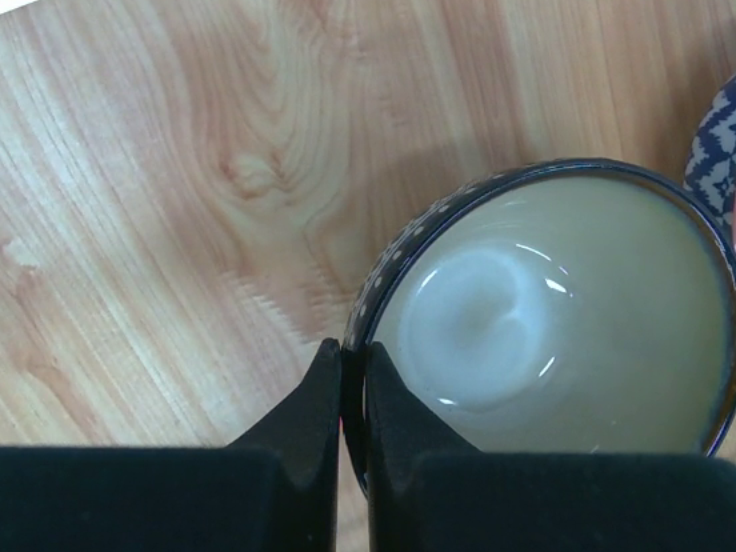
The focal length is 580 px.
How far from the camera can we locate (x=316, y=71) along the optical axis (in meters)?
0.183

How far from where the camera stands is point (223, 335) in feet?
0.645

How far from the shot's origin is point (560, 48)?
20.3cm

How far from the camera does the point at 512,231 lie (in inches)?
6.67

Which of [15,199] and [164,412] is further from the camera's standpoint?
[164,412]

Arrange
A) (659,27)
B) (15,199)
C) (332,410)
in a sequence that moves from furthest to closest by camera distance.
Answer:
(659,27)
(15,199)
(332,410)

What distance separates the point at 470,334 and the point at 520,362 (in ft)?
0.064

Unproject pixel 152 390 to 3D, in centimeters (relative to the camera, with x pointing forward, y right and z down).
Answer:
(19.5, -7.4, 3.9)

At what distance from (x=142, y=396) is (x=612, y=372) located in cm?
15.4

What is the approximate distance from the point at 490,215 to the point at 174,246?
0.326 feet

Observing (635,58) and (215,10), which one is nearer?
(215,10)

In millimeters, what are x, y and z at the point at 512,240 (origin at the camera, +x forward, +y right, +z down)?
(172, 43, -10)

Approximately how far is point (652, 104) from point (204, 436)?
20.7 centimetres

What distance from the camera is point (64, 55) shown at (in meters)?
0.163

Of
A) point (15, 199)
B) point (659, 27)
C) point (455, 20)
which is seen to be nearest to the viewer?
point (15, 199)

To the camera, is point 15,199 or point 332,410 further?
point 15,199

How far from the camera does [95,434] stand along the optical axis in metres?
0.193

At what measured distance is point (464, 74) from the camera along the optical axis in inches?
7.71

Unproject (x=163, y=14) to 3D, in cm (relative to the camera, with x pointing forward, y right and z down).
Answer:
(16.7, -6.0, -7.7)

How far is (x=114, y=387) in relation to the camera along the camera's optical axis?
7.52 inches

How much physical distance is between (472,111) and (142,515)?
18.9 cm

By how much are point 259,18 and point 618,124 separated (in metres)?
0.135

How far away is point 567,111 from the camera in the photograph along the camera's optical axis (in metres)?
0.210
